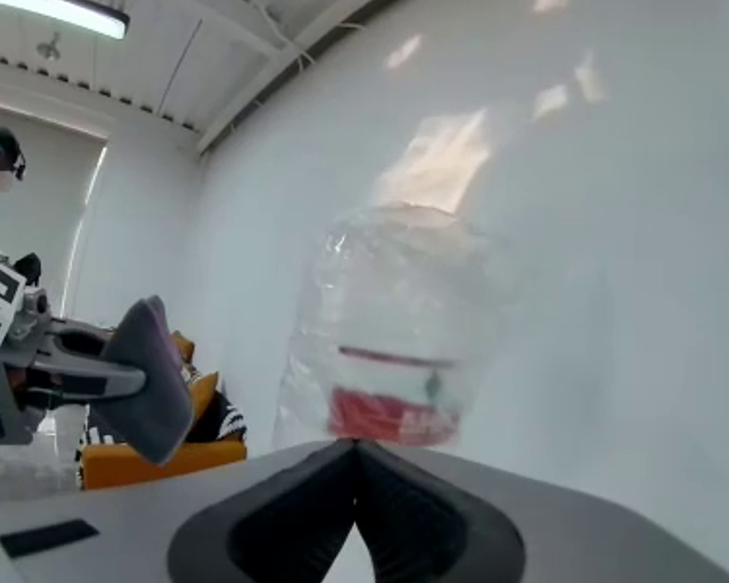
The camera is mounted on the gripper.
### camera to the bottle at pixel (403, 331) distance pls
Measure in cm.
29.5 centimeters.

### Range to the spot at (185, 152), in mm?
2727 millimeters.

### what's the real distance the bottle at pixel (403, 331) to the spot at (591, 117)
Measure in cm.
65.6 centimeters.

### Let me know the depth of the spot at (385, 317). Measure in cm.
29.7 centimeters.

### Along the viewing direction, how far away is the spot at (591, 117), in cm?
49.3 centimeters.

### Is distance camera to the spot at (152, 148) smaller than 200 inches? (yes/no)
Yes.

